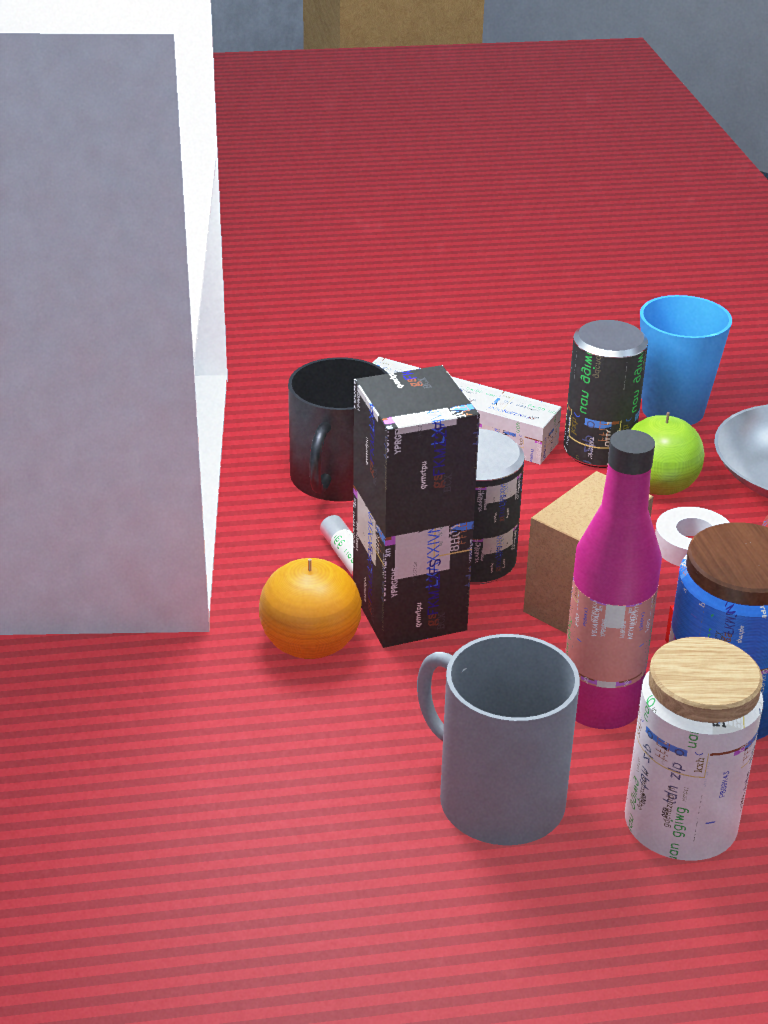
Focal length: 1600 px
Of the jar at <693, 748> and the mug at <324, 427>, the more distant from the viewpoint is the mug.
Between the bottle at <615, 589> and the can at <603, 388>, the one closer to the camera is the bottle.
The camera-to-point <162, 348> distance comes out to 44.1 inches.
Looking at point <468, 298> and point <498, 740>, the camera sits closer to point <498, 740>.
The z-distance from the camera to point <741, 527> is 45.2 inches.
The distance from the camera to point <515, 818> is 42.1 inches.
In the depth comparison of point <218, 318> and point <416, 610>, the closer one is point <416, 610>.
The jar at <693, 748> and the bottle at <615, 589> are 5.5 inches apart.
